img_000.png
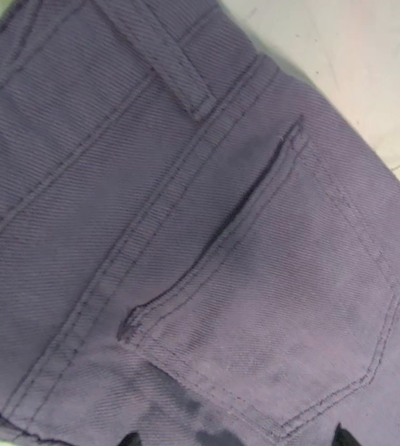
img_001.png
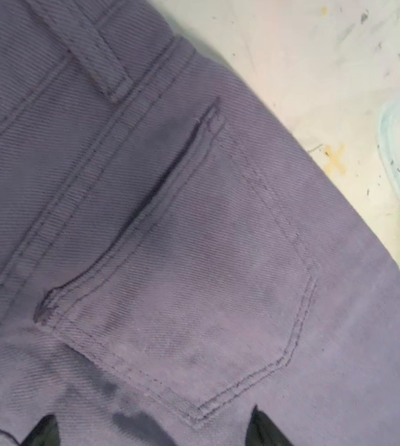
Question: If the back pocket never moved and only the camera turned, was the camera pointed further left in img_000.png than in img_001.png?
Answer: Yes.

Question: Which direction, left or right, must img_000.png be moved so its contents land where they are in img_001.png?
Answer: Left.

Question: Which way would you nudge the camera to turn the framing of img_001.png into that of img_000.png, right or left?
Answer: Left.

